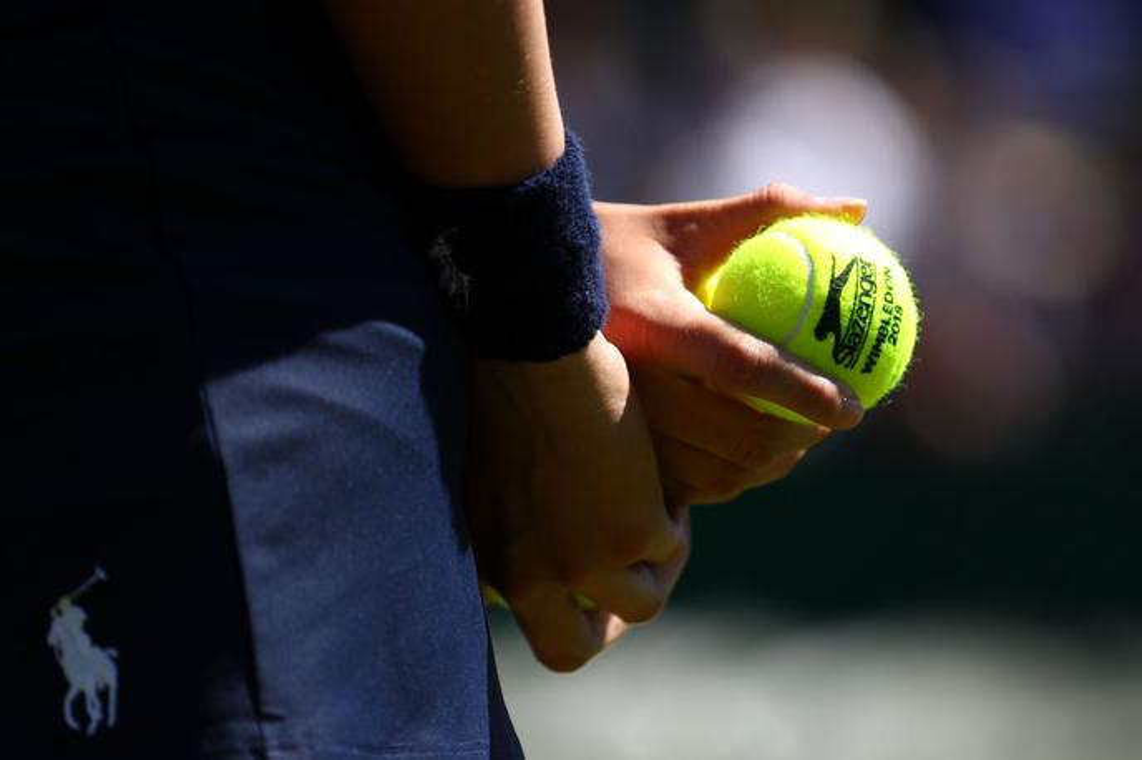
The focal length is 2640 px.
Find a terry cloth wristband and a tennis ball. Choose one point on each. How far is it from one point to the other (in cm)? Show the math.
Terry cloth wristband: at (523, 263), depth ≈ 76.7 cm
Tennis ball: at (822, 302), depth ≈ 87.5 cm
Gap across the image ≈ 9.7 cm
Depth gap = 87.5 − 76.7 = 10.8 cm
Distance = √(gap across the image² + depth gap²) = √(9.7² + 10.8²) = 14.5 cm
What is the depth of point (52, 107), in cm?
69.9
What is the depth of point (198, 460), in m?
0.688
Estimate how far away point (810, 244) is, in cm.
89.4
